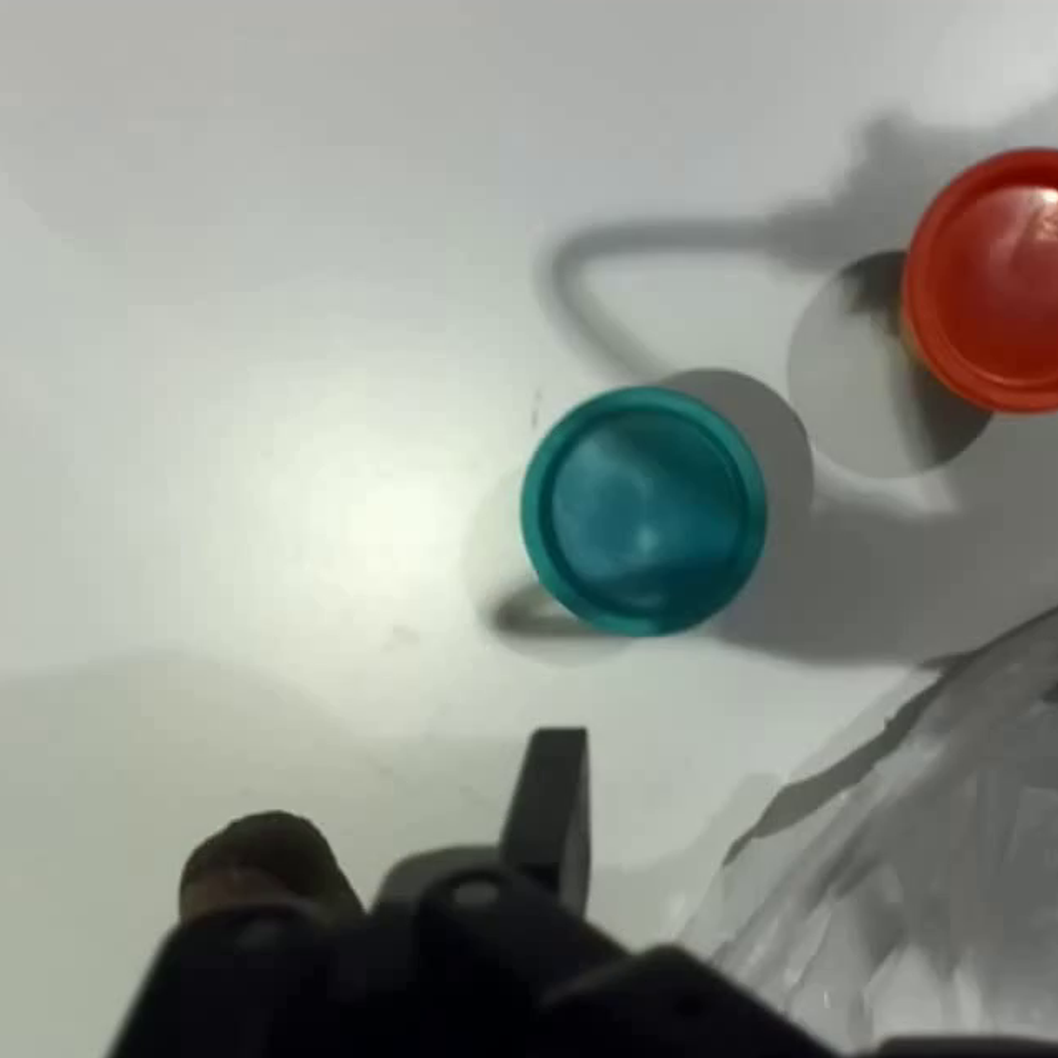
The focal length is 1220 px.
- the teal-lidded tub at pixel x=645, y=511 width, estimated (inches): 2.0
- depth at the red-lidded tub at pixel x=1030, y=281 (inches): 9.8
